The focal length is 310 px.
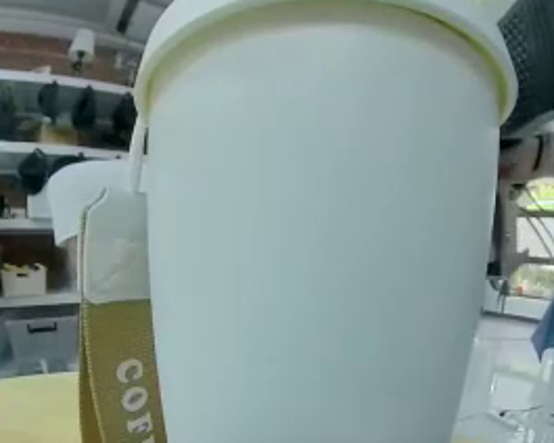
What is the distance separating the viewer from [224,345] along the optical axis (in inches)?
2.39

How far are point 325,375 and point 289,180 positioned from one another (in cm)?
3.8

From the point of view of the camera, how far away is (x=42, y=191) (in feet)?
5.274

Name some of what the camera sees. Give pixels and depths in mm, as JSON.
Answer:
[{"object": "white bottle", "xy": [320, 283], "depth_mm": 57}]

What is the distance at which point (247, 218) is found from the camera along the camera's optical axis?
2.42 inches

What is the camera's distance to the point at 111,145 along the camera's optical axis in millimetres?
1980

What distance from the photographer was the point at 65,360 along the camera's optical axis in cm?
163.6

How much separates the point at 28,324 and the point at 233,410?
2116mm

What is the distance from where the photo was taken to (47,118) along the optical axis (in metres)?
1.714

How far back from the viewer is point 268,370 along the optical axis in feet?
0.188

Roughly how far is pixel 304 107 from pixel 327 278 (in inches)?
1.28

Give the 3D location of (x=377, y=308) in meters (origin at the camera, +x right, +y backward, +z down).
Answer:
(0.019, -0.057, 0.016)

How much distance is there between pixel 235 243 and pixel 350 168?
2.6cm

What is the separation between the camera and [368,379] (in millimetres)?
56

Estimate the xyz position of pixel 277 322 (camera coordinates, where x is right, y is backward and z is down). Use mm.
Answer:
(0, -58, 19)
